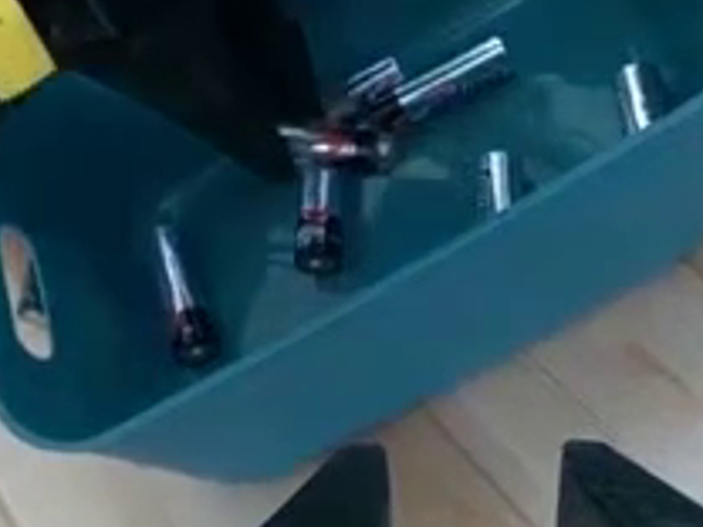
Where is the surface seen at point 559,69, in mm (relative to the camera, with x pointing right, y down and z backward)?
(63, -58, -334)

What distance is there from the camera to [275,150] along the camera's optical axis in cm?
32.0

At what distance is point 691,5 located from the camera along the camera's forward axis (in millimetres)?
286

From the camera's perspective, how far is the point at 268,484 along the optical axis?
1.035ft

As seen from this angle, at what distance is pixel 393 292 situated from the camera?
0.765 ft

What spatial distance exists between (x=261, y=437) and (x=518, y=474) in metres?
0.068

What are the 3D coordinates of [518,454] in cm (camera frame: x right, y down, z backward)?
(4.4, 5.1, -28.8)

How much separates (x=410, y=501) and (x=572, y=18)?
0.155m

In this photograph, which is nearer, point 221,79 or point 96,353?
point 221,79

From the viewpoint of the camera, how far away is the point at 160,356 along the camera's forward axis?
0.343 metres

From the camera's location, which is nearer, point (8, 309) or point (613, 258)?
point (613, 258)

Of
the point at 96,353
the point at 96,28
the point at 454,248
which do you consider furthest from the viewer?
the point at 96,353

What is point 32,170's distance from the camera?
1.092ft

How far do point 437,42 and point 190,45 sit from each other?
0.105m

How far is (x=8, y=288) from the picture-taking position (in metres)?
0.328

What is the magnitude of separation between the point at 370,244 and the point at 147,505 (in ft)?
0.341

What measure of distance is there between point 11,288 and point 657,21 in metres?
0.204

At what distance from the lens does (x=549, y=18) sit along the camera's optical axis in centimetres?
34.4

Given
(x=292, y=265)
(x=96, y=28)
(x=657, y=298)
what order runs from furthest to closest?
(x=292, y=265)
(x=657, y=298)
(x=96, y=28)

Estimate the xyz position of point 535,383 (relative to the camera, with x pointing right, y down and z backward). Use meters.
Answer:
(0.050, 0.033, -0.295)

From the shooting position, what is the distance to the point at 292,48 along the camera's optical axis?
12.35 inches

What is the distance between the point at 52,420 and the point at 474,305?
0.107 metres
